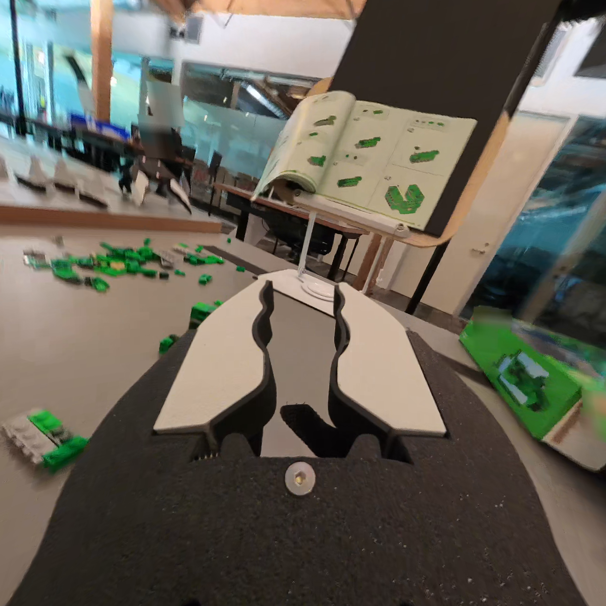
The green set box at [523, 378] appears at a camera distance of 0.313 m.
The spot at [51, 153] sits 1.029 m from the camera.
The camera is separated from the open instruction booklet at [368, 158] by 0.424 m.
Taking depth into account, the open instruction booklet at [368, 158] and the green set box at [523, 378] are 0.387 m apart.
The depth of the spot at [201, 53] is 4.413 m.
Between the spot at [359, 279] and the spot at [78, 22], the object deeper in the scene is the spot at [78, 22].
